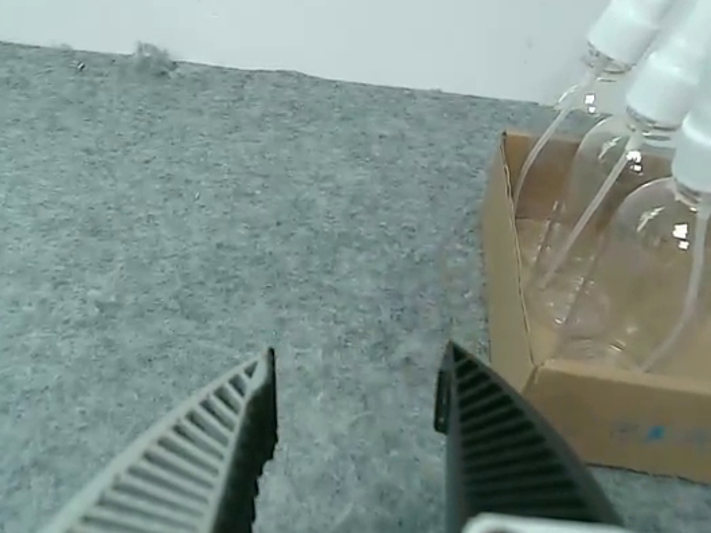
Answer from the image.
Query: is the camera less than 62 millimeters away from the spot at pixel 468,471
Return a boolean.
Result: false
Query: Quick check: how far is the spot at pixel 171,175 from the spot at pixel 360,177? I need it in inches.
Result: around 4.7 inches
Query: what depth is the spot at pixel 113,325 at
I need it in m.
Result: around 0.288 meters
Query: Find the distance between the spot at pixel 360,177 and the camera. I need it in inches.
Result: around 15.3 inches
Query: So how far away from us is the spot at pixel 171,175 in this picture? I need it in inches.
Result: around 15.0 inches
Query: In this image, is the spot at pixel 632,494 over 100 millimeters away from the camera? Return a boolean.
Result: true
